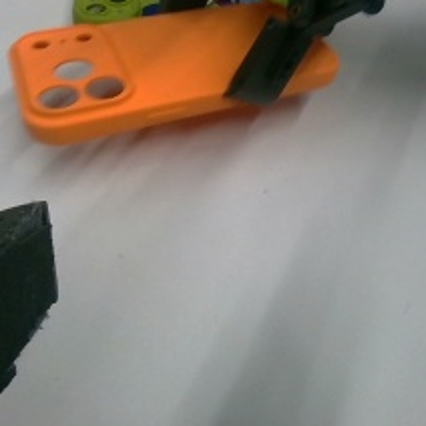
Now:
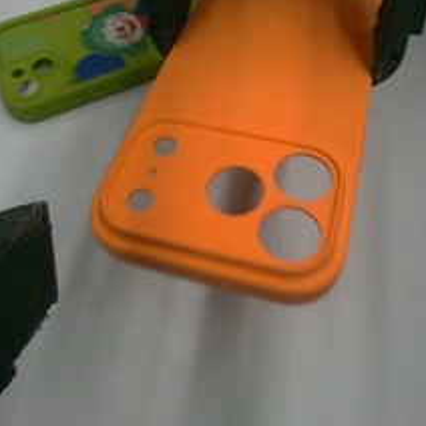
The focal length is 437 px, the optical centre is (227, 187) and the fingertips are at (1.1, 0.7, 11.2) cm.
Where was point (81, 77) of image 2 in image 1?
[145, 14]
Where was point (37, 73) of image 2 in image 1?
[110, 2]
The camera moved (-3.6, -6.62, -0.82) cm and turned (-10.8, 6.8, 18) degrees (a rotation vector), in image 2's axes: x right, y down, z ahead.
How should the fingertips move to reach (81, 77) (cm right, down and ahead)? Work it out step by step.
In image 1: (145, 14)
Lens distortion: small
With the camera's turn undone = (145, 14) rotated by (10.8, -6.8, -18) degrees = (9, -49)
Parallax in y = -49 - 77 = -126 px
Pixels from centre = -49 - 187 = -236 px
Depth = (focal length × move down - pixels from centre × move ahead) / parallax = (437 × (-6.62) - (-236) × (-0.82)) / (-126) = (-2892.94 - 193.52) / (-126) = -3086.46 / (-126) = 24.5 cm
Right of the camera = (x - centre x) × depth / focal length = (81 - 227) × 24.5 / 437 = -8.2 cm
Down from the camera = (y - centre y) × depth / focal length = (77 - 187) × 24.5 / 437 = -6.2 cm
From the fingertips = (right, down, depth) - fingertips = (-8.2, -6.2, 24.5) - (1.1, 0.7, 11.2) = (-9.3, -6.9, 13.3) cm
Is that point where the fingertips would close? no
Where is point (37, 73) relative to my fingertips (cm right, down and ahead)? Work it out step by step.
In image 1: (110, 2)
Lens distortion: small
With the camera's turn undone = (110, 2) rotated by (10.8, -6.8, -18) degrees = (-37, -53)
Parallax in y = -53 - 73 = -126 px
Pixels from centre = -53 - 187 = -240 px
Depth = (focal length × move down - pixels from centre × move ahead) / parallax = (437 × (-6.62) - (-240) × (-0.82)) / (-126) = (-2892.94 - 196.8) / (-126) = -3089.74 / (-126) = 24.5 cm
Right of the camera = (x - centre x) × depth / focal length = (37 - 227) × 24.5 / 437 = -10.7 cm
Down from the camera = (y - centre y) × depth / focal length = (73 - 187) × 24.5 / 437 = -6.4 cm
From the fingertips = (right, down, depth) - fingertips = (-10.7, -6.4, 24.5) - (1.1, 0.7, 11.2) = (-11.8, -7.1, 13.3) cm
Is that point where the fingertips would close? no
